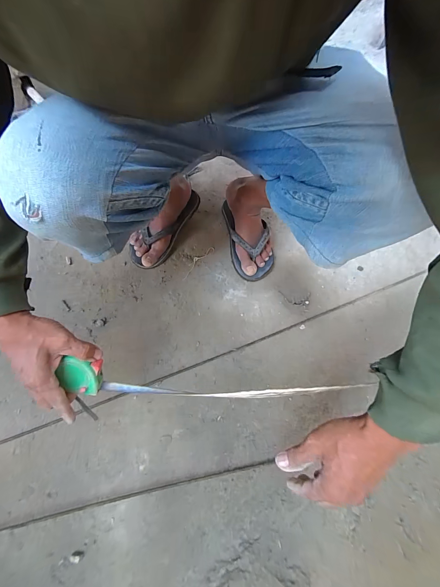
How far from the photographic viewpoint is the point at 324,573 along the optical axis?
1.376 ft

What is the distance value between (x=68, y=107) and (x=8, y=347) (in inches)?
10.66

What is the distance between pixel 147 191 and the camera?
304 millimetres

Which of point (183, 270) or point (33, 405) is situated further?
point (183, 270)

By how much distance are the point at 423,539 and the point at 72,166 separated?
712 mm

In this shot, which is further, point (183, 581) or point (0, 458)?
point (0, 458)

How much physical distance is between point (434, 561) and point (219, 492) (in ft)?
1.117

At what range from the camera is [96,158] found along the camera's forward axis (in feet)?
0.804

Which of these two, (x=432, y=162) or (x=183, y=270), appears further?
(x=183, y=270)

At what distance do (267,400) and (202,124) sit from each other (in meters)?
0.481

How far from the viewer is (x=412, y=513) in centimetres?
45.7

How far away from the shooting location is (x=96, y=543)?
0.415 meters

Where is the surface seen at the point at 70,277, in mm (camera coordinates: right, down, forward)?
(-351, -39, 605)

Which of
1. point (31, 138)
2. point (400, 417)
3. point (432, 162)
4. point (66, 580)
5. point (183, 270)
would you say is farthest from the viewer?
point (183, 270)

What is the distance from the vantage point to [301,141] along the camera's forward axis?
11.74 inches

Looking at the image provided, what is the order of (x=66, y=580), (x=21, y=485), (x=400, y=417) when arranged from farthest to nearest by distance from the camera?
(x=21, y=485) > (x=66, y=580) > (x=400, y=417)

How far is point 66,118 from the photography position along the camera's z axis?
23.6 cm

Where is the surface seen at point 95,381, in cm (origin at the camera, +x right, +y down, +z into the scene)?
(-17.4, 12.1, 36.3)

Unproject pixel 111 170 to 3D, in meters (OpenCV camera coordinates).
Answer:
(-0.110, -0.125, 0.258)

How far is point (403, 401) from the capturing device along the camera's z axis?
241 millimetres

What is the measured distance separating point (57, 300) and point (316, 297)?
0.590m

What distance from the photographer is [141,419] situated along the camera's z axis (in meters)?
0.491

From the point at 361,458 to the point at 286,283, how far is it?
41.6 centimetres
